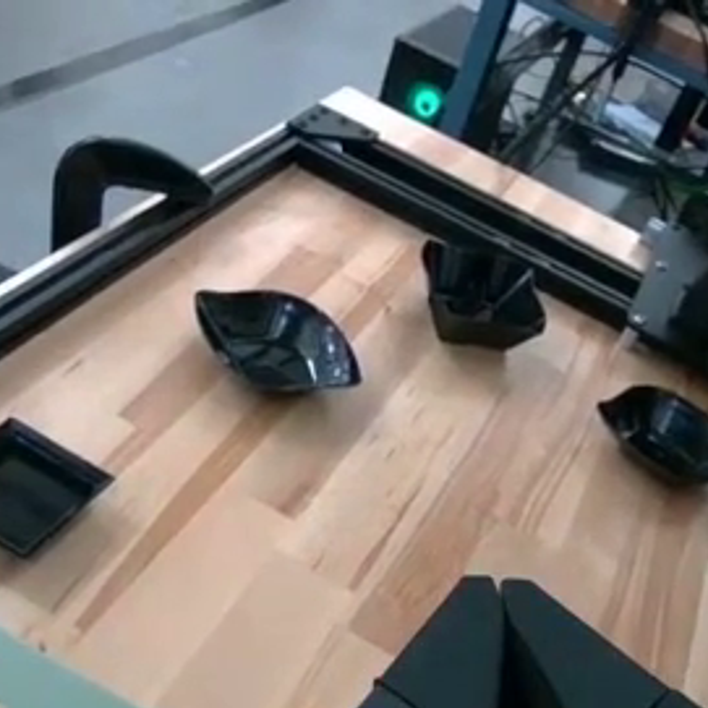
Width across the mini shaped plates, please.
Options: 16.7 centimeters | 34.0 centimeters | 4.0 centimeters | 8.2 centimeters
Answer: 8.2 centimeters
